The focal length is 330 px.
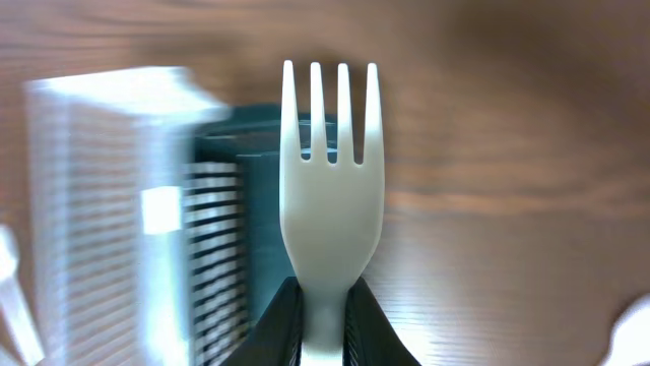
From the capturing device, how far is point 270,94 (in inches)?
12.32

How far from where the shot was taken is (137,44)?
0.346 meters

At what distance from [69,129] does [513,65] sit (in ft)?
1.488

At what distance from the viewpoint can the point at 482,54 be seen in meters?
0.270

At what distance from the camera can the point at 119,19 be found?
35.0 centimetres

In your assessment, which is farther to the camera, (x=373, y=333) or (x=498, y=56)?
(x=498, y=56)

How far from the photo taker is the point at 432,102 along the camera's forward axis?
28.0cm

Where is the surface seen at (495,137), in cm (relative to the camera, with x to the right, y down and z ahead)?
(14.2, -3.6, 26.9)

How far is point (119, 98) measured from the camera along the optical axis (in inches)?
13.82

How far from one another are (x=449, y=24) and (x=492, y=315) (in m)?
0.246

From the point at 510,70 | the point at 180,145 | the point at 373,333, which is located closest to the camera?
the point at 373,333

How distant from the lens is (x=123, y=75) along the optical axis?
13.74 inches

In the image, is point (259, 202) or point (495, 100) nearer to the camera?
point (495, 100)

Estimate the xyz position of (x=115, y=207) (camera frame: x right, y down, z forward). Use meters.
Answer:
(-0.225, 0.029, 0.356)

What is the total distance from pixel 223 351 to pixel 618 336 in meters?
0.313

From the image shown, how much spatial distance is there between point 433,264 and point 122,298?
326mm

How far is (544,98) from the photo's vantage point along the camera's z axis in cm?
26.0
